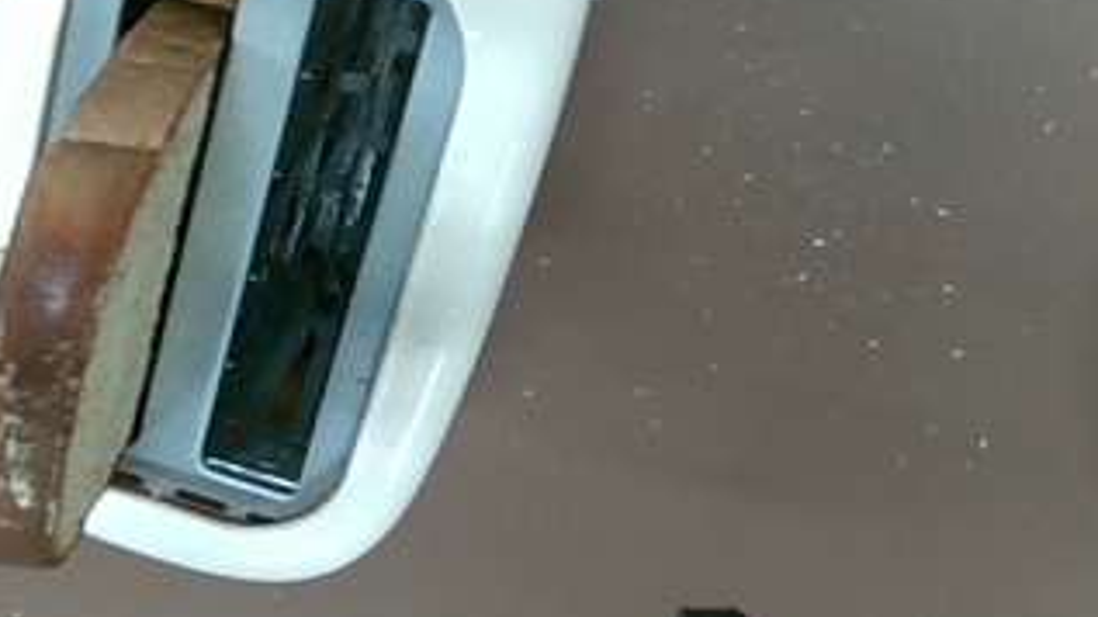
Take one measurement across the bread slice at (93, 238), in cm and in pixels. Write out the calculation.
Actual size ≈ 11.8 cm
Edge pixels: (15, 563), (149, 7)
Size in the image = √((149 − 15)² + (563 − 7)²) = 572 px
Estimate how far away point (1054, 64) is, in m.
0.426
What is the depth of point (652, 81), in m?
0.449
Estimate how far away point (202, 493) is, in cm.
33.5
